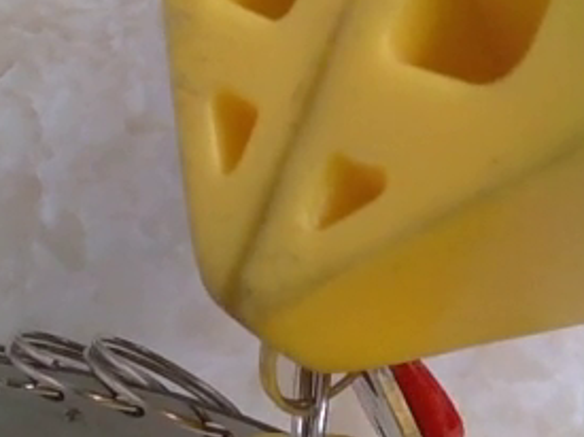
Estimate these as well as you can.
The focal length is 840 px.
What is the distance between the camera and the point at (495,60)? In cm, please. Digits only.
6.3

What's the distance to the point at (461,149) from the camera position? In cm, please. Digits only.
5.1

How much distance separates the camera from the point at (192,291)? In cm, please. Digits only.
28.3

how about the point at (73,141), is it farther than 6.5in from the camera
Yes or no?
Yes.

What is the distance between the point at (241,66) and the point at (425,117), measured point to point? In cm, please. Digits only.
1.7

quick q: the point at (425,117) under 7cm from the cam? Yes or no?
Yes.

